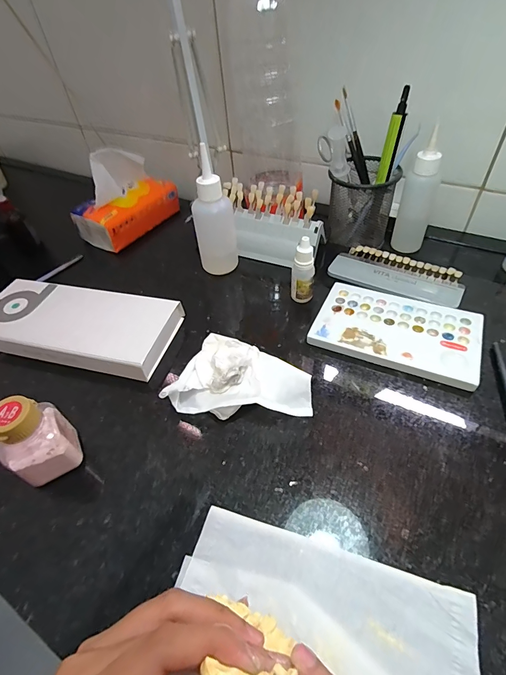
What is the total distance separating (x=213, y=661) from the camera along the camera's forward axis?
143mm

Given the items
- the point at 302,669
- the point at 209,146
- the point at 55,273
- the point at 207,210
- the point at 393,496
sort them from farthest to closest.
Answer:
the point at 55,273 > the point at 209,146 > the point at 207,210 > the point at 393,496 > the point at 302,669

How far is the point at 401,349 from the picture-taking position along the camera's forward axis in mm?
330

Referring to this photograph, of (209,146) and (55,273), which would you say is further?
(55,273)

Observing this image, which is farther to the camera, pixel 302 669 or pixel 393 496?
pixel 393 496

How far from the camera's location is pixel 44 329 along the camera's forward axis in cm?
37.2

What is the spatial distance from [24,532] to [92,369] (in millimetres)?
145

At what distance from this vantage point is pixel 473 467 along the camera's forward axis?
262 millimetres

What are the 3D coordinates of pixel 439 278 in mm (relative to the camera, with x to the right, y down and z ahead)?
(217, -69, 407)

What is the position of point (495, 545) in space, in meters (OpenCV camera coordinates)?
(0.158, 0.135, 0.227)

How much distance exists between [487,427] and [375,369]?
0.321 ft

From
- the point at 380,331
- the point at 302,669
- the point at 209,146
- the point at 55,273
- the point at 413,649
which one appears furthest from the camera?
the point at 55,273

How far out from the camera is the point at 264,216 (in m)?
0.449

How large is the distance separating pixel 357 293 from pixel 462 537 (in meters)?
0.243

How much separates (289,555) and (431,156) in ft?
1.415

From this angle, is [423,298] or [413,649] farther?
[423,298]

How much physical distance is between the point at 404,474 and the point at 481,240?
40.9cm

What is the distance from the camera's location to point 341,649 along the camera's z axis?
194 millimetres

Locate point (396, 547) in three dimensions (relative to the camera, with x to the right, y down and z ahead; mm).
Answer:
(95, 139, 231)

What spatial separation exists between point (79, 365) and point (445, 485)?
339mm

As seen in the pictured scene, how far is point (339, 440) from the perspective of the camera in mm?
284

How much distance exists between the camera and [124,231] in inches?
24.18

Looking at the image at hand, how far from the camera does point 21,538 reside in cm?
25.0
